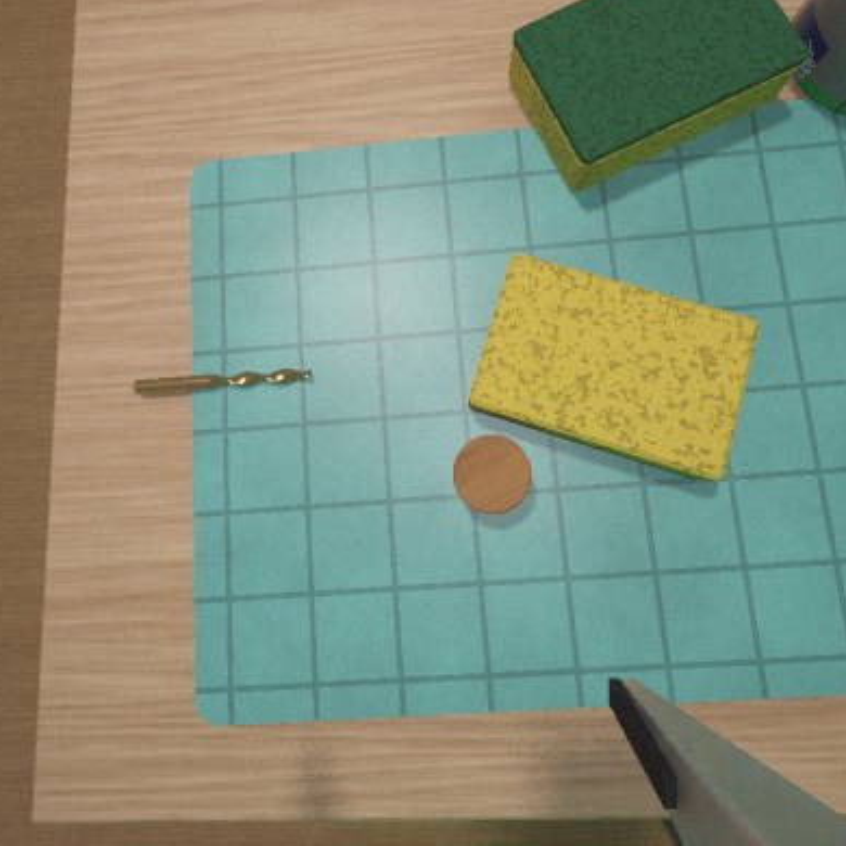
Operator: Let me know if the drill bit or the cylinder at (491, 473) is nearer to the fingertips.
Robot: the cylinder
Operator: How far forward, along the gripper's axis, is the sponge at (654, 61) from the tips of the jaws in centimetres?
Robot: approximately 19.4 cm
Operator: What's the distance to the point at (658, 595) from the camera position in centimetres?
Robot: approximately 29.0 cm
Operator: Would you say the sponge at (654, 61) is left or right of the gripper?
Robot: right
